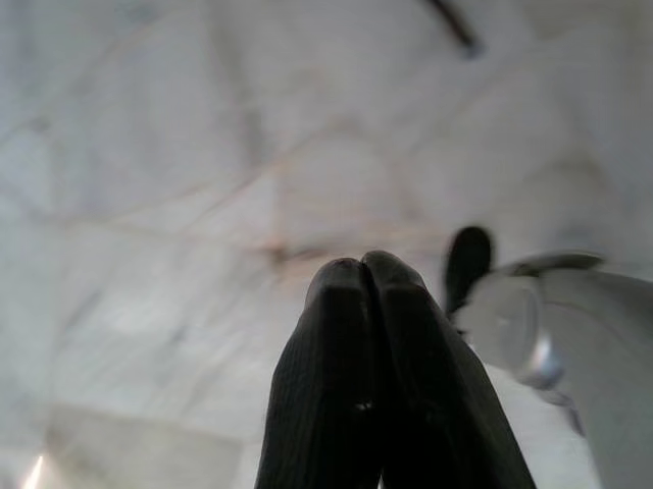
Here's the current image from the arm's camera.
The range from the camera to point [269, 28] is 74 cm.
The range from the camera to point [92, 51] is 78 cm.
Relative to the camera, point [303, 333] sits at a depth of 7 cm.
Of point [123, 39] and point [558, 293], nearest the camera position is point [558, 293].
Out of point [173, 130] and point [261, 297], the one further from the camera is point [173, 130].
